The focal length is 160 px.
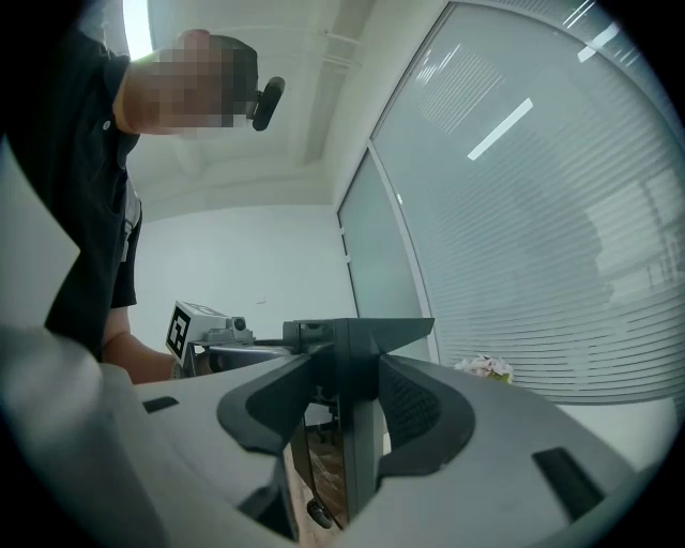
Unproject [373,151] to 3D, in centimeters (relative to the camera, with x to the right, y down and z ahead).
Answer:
(20.6, -87.3, 98.9)

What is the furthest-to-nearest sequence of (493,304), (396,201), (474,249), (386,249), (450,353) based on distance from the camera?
1. (386,249)
2. (396,201)
3. (450,353)
4. (474,249)
5. (493,304)

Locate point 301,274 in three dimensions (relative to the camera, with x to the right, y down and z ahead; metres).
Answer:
(-0.440, 0.015, 1.623)

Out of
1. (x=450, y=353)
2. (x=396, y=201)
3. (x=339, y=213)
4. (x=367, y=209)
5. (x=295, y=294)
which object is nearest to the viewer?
(x=450, y=353)

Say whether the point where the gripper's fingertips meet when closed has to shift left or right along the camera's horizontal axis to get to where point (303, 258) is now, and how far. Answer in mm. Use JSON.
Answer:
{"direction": "left", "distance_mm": 425}

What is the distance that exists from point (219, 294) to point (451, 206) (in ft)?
6.245

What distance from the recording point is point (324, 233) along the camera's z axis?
5.949ft

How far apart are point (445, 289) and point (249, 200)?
2173 mm

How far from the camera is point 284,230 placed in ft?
5.634

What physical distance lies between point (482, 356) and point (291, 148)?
9.003 ft

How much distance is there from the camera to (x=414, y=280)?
81.4 cm

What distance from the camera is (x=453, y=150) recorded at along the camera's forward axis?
48.3cm

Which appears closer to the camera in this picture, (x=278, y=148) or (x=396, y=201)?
(x=396, y=201)

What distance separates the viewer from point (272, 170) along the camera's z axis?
1966 mm

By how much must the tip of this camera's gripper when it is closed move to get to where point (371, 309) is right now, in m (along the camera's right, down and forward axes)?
(0.243, 0.260, 1.238)

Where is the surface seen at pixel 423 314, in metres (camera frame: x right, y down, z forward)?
(0.399, 0.207, 0.755)

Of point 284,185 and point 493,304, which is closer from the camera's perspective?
point 493,304

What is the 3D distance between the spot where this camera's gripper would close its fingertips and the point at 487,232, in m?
0.635

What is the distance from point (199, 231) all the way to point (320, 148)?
79.20 inches

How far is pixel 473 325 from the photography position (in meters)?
0.522

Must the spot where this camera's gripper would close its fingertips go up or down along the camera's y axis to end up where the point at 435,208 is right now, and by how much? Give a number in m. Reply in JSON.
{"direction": "up", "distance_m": 0.345}

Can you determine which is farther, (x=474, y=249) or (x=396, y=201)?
(x=396, y=201)

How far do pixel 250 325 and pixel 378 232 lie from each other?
139.4 centimetres

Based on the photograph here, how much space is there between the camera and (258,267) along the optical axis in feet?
5.036

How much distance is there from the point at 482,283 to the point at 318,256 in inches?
58.19

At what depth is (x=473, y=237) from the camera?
49.7 centimetres

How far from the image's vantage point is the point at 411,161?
0.707m
